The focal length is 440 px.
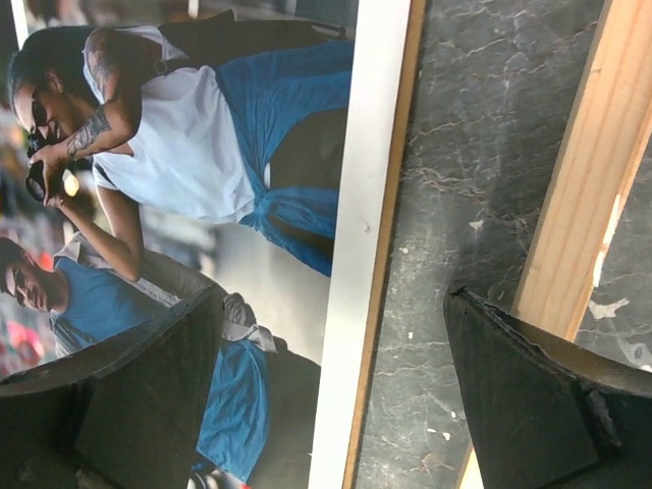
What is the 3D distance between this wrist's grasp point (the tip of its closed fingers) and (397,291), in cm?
2.6

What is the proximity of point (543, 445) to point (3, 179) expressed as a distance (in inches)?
10.57

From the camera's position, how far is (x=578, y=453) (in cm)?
6.7

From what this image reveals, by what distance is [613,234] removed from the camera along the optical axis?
12.7 cm

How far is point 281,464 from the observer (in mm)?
207

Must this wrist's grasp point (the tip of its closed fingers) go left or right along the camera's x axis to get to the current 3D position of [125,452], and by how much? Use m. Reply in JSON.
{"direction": "left", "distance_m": 0.039}

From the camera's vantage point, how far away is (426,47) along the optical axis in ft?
0.44

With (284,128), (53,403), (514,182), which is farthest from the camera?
(284,128)

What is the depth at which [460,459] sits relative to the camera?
168mm

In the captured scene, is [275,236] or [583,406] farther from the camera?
[275,236]

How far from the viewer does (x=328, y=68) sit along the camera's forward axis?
14.7cm

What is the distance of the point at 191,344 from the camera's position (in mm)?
116

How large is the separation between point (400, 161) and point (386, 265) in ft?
0.12

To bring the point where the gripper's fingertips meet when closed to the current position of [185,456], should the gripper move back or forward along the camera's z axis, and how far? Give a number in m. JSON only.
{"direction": "back", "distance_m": 0.036}

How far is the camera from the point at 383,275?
0.528 feet

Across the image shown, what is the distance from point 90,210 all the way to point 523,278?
19.1cm

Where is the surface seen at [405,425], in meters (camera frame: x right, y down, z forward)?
(0.032, 0.072, 0.175)

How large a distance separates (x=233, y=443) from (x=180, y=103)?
0.521ft

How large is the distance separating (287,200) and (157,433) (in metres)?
0.09

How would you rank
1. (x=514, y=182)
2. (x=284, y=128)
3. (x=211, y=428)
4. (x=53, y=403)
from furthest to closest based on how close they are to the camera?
(x=211, y=428) → (x=284, y=128) → (x=514, y=182) → (x=53, y=403)

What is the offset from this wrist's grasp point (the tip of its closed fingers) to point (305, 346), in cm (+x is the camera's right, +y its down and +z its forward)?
(-1.1, 2.5, 3.3)

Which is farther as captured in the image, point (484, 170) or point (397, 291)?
point (397, 291)

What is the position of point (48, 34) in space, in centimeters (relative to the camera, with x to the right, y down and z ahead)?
(-12.0, -9.1, 19.3)

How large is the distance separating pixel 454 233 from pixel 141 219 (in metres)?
0.14

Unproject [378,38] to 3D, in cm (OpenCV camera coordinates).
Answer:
(1.7, -6.5, 13.8)

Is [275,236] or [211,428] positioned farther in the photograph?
[211,428]

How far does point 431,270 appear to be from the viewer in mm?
153
